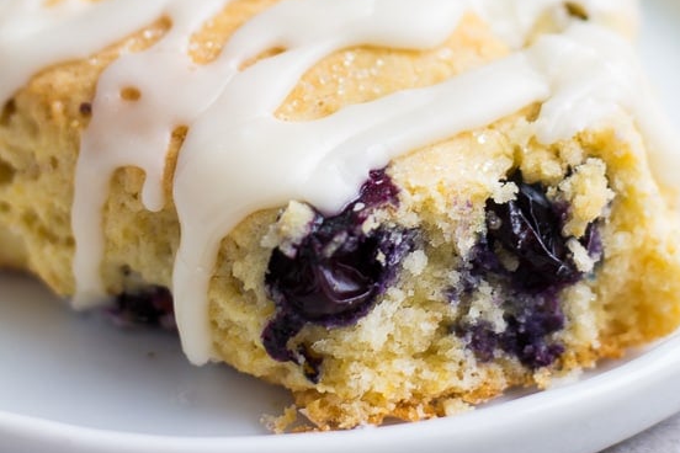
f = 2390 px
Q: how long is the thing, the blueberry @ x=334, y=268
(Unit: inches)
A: 0.7 in
